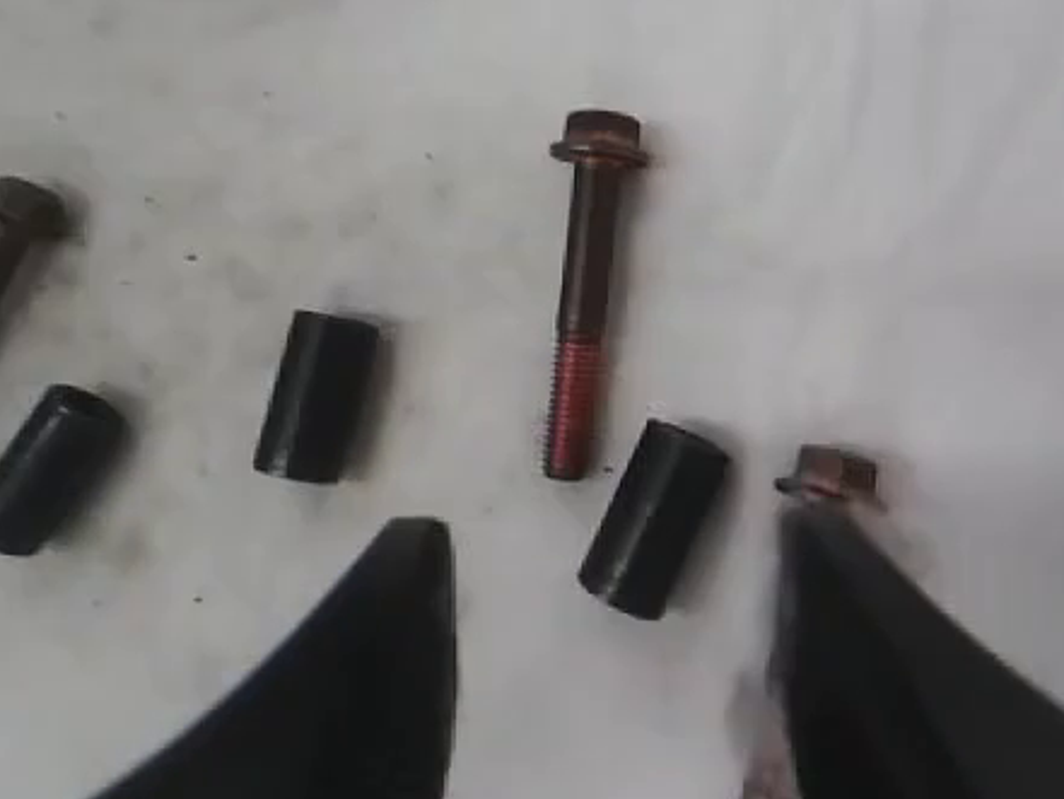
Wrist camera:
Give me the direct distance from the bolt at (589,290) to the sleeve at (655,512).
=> ~1.8 inches
